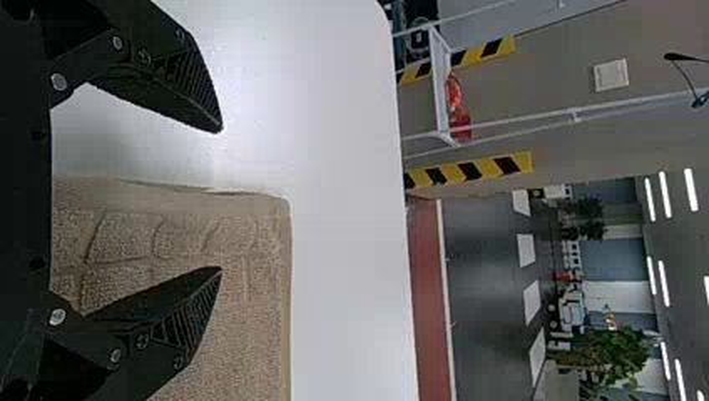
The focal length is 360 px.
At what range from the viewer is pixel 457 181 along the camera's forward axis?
1.989 meters

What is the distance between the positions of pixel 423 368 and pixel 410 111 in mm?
1755

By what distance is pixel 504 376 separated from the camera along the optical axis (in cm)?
425.8

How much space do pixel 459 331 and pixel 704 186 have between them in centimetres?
590.7

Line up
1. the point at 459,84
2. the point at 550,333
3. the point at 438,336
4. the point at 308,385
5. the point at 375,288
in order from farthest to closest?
the point at 550,333
the point at 438,336
the point at 459,84
the point at 375,288
the point at 308,385

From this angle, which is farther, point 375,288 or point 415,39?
point 415,39

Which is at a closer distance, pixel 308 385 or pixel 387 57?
pixel 308 385

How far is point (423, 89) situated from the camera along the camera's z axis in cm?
211.1

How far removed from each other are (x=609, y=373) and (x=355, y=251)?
911.0 cm

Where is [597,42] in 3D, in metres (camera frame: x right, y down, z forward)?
(1.119, -0.721, 1.650)

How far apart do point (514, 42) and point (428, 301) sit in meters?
1.804

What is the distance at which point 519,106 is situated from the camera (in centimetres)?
180.8

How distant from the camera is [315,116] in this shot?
323 millimetres

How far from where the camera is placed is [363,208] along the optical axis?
370 mm

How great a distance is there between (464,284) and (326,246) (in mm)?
3334

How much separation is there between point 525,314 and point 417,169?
506.4 cm

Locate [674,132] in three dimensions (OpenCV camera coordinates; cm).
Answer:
(131.1, -27.2, 146.9)

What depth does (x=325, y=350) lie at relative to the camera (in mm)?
303

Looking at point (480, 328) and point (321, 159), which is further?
point (480, 328)

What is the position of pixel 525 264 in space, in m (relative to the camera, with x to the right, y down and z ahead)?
(3.077, 1.185, 6.481)

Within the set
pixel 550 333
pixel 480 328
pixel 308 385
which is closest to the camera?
pixel 308 385

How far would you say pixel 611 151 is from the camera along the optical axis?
160.3 centimetres

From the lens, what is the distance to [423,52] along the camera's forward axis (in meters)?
2.162
